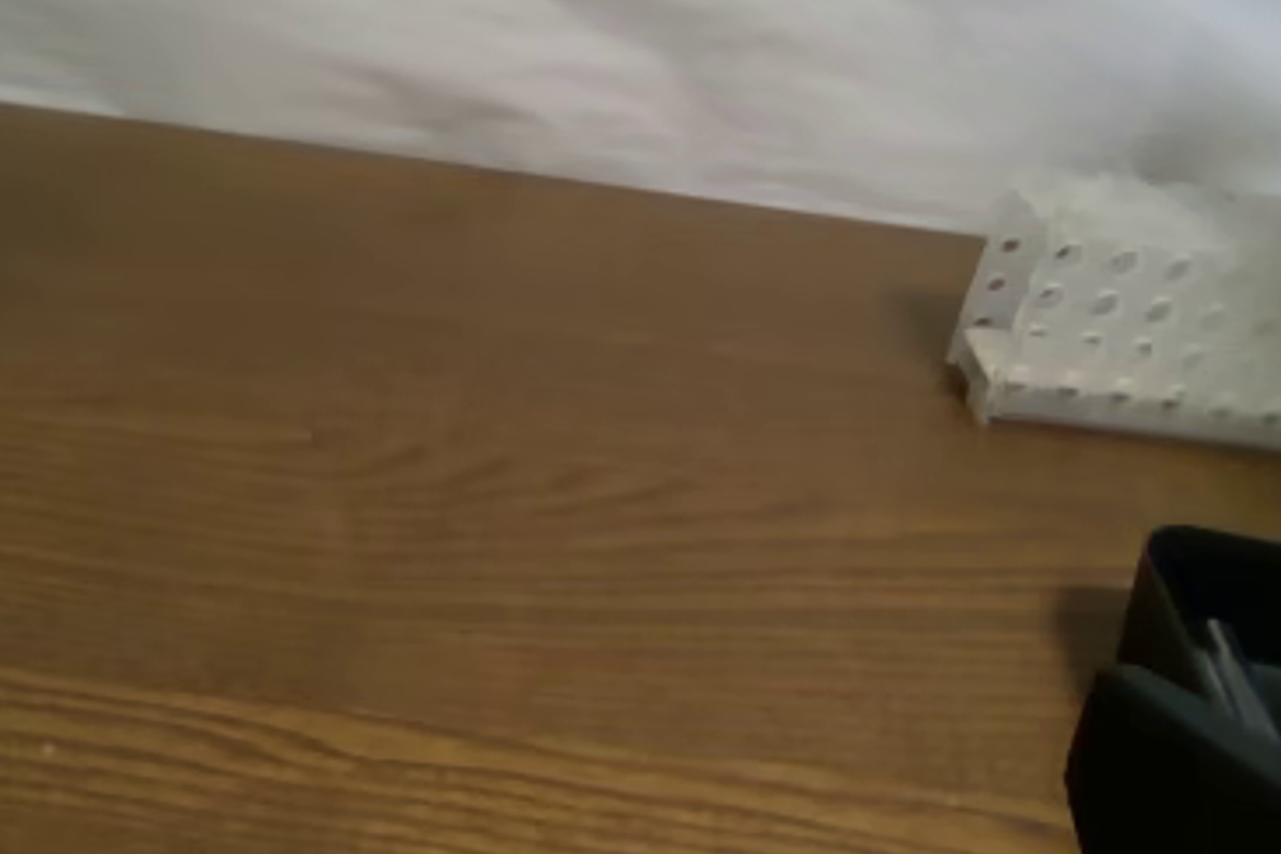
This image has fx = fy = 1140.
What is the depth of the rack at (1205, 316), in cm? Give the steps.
Physical span ≈ 10.1 cm
Edges: (1214, 437), (1241, 198)
Span in pixels = √((1241 - 1214)² + (437 - 198)²) = 241 px
Depth = focal length · physical span / span in pixels = 1140 · 10.1 / 241 = 47.8 cm
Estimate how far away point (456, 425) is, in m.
0.430
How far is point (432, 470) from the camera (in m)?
0.405
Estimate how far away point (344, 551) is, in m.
0.366
